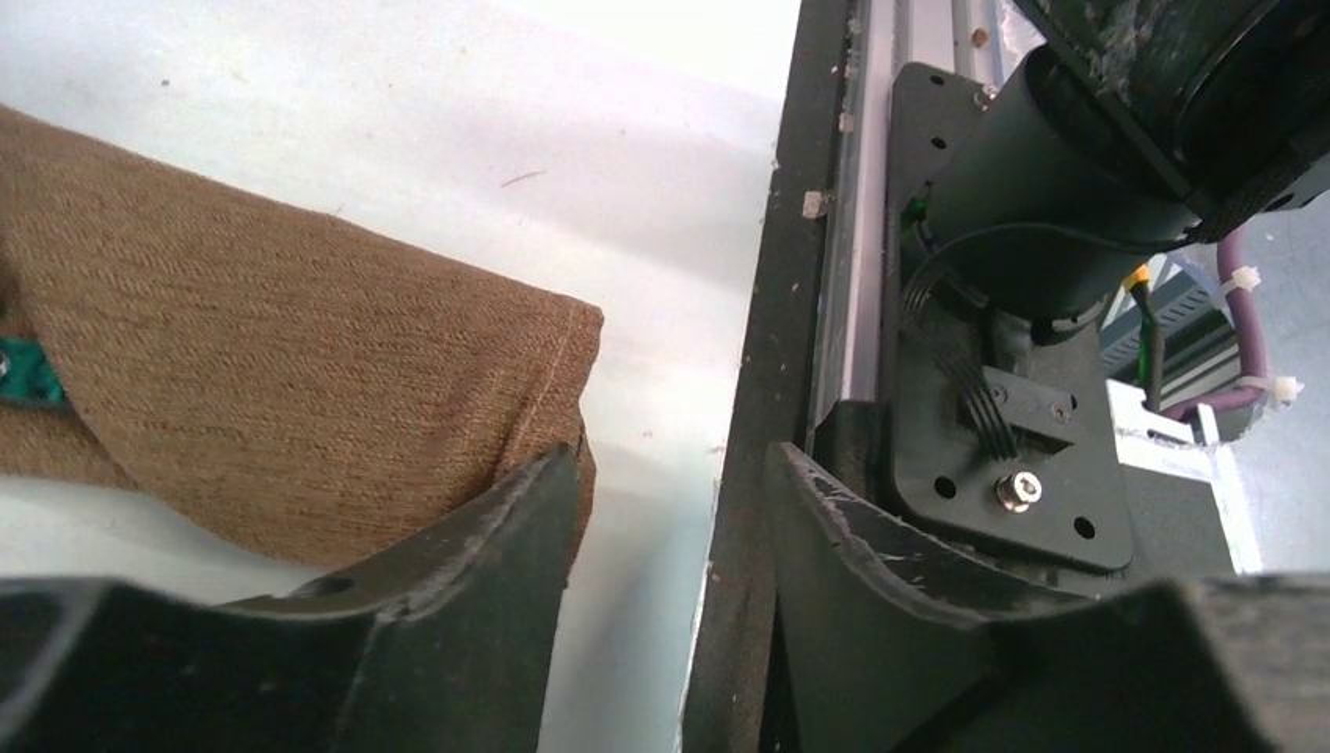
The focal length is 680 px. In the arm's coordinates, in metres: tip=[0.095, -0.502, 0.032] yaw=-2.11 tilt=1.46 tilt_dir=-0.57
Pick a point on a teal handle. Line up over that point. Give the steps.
Teal handle: at (30, 385)
Going straight down, the gripper lands at: (642, 499)
Offset right in the image ≈ -0.126 m
Offset up in the image ≈ 0.005 m
Image right, in the arm's axes = (cos(yaw), sin(yaw)) = (cos(-2.11), sin(-2.11)) = (-0.513, -0.858)
Image up, in the arm's axes = (-sin(yaw), cos(yaw)) = (0.858, -0.513)
Move = offset right * image right + offset up * image up = -0.126 * (-0.513, -0.858) + 0.005 * (0.858, -0.513) = (0.069, 0.106) m
New position = tip + move = (0.095, -0.502) + (0.069, 0.106) = (0.164, -0.396) m
Length of the move = sqrt(0.069^2 + 0.106^2) = 0.126 m
Already lined up (within 0.02 m)? 0.126 >= 0.02, so no
